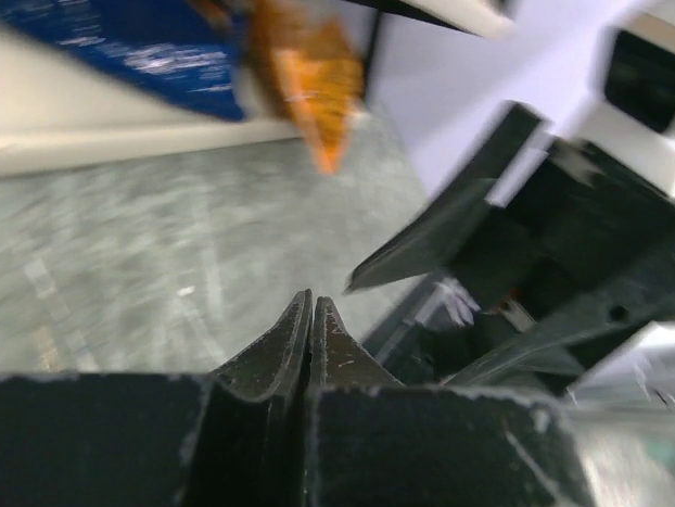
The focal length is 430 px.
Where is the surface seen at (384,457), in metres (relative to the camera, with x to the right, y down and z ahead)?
(0.003, 0.015, 0.031)

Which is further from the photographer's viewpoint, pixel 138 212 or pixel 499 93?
pixel 499 93

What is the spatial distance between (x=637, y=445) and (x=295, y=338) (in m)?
0.839

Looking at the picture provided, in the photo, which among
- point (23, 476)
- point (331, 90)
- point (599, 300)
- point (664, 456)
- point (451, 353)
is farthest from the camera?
point (664, 456)

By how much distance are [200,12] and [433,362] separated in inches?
17.63

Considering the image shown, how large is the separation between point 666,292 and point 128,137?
0.317 meters

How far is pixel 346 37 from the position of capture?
505 mm

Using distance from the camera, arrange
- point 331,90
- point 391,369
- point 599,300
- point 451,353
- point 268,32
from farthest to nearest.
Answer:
1. point 451,353
2. point 391,369
3. point 331,90
4. point 268,32
5. point 599,300

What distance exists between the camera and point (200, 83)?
1.041 feet

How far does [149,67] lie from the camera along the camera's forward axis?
297 millimetres

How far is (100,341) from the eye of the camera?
26.2 cm

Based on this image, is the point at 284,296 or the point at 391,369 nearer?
the point at 284,296

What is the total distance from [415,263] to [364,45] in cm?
44.6

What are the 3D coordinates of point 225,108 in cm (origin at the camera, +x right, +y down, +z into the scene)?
(-9.1, -11.7, 34.1)

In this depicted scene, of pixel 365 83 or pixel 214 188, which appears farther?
pixel 365 83

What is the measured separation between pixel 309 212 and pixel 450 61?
0.407 m

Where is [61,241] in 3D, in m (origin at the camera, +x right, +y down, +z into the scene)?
(-0.174, -0.007, 0.263)

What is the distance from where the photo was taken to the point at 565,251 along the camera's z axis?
0.201 meters

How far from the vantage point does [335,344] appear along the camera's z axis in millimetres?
98

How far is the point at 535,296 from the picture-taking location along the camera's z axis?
22.4cm

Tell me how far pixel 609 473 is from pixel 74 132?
0.881m

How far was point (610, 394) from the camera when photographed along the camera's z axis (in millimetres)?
706

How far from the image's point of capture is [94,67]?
282 millimetres
